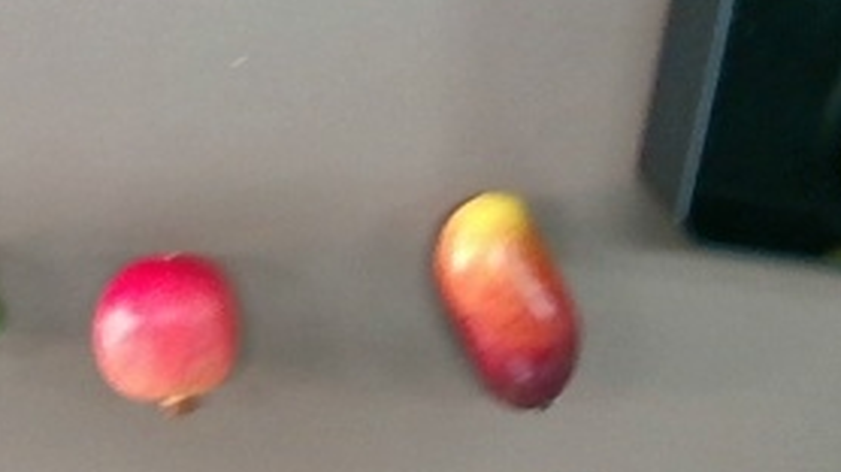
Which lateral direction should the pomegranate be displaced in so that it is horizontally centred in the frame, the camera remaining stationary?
Right.

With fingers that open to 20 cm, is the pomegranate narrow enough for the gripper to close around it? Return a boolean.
True

